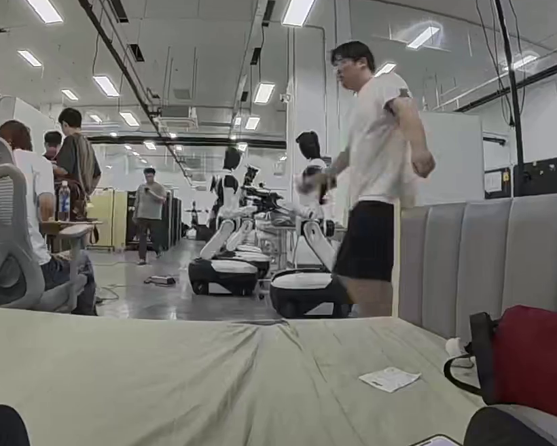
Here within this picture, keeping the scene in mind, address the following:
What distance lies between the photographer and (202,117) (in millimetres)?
7801

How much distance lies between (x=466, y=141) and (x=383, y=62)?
4418 millimetres

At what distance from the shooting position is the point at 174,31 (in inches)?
257.85

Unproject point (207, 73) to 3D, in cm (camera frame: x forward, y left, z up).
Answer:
(758.6, 145.1, 311.2)

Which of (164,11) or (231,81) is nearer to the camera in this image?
(164,11)

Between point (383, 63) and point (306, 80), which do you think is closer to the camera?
point (306, 80)

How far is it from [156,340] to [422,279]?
726 mm

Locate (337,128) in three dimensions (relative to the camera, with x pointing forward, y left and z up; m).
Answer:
(5.882, -0.926, 1.460)

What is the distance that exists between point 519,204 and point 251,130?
7.270 m

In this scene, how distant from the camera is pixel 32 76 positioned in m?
6.420

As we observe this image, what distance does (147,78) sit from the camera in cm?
756.5

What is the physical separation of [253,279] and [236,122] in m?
4.633

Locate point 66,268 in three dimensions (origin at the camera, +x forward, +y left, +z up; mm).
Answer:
(1477, 900, -199)

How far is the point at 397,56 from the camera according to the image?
6859mm

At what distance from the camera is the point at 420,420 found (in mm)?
519

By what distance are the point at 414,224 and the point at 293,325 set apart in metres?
0.458

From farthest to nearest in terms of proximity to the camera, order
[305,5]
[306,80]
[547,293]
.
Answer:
[306,80], [305,5], [547,293]

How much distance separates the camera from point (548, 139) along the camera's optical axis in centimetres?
580.4

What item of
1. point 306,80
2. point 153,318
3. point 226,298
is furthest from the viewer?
point 306,80

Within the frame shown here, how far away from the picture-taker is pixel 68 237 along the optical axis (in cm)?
143.5

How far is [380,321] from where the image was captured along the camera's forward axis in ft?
3.626

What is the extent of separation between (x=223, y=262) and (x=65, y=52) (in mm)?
5869

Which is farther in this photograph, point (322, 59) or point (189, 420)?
point (322, 59)
